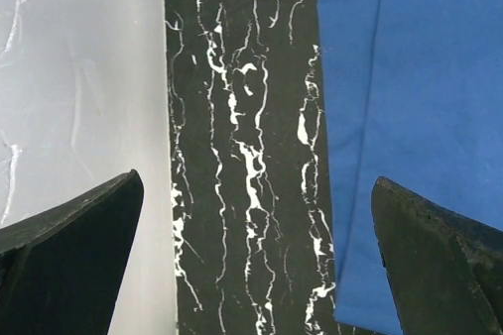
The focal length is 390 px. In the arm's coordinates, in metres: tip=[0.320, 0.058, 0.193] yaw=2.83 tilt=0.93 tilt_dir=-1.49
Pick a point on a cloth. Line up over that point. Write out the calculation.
Cloth: at (474, 114)
Spot straight below the gripper: (358, 151)
Error right in the picture ≈ 0.079 m
Error up in the picture ≈ 0.028 m
Picture right, in the arm's axes = (cos(yaw), sin(yaw)) = (cos(2.83), sin(2.83)) = (-0.952, 0.307)
Picture up, in the arm's axes = (-sin(yaw), cos(yaw)) = (-0.307, -0.952)
Move = error right * picture right + error up * picture up = 0.079 * (-0.952, 0.307) + 0.028 * (-0.307, -0.952) = (-0.084, -0.002) m
Target = tip + move = (0.320, 0.058) + (-0.084, -0.002) = (0.236, 0.056) m
Length of the move = sqrt((-0.084)^2 + (-0.002)^2) = 0.084 m
Lined up to begin with (within 0.02 m)? 0.084 >= 0.02, so no
